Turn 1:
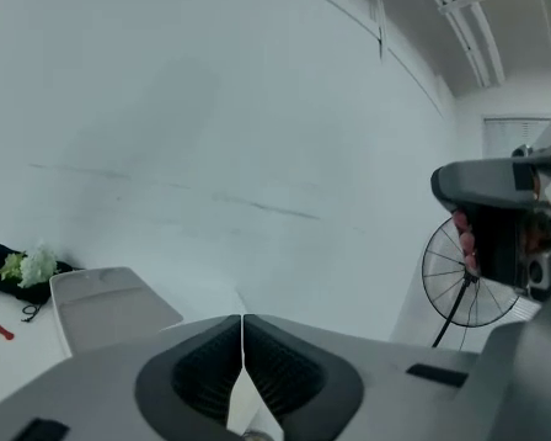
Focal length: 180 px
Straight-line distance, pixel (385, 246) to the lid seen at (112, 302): 121 cm.
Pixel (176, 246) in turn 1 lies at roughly 51 cm from the camera.
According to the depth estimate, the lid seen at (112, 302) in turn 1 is 24 cm from the camera.
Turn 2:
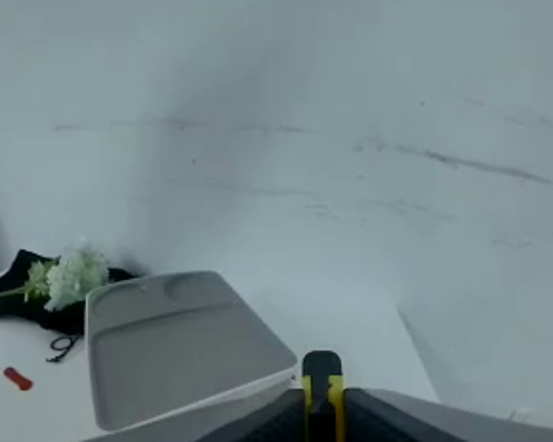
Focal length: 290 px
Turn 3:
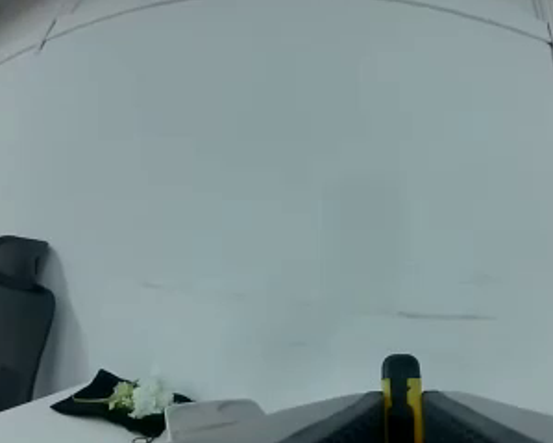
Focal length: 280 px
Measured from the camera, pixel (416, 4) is 83 cm away.
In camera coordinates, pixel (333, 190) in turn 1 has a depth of 75 cm.
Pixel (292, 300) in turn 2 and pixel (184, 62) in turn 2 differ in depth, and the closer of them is pixel (184, 62) in turn 2.
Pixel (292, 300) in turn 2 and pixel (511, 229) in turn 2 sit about 47 cm from each other.
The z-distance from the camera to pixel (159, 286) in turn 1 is 50 cm.
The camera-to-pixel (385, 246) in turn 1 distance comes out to 101 cm.
